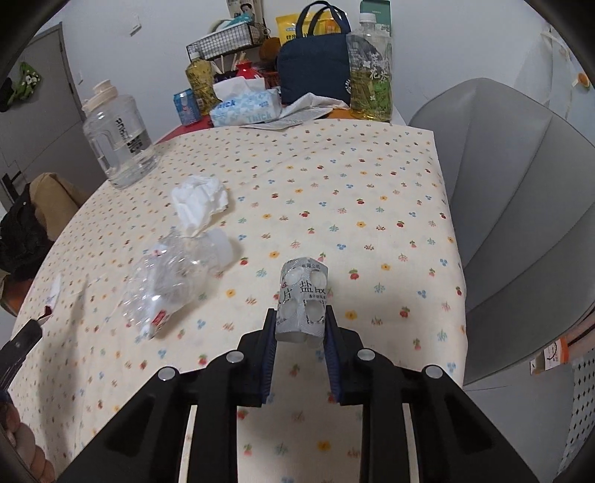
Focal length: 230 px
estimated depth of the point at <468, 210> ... 35.1 cm.
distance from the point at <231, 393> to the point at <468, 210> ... 48.0 cm.
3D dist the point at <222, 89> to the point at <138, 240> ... 36.5 cm.
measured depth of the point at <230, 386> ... 6.3 cm.
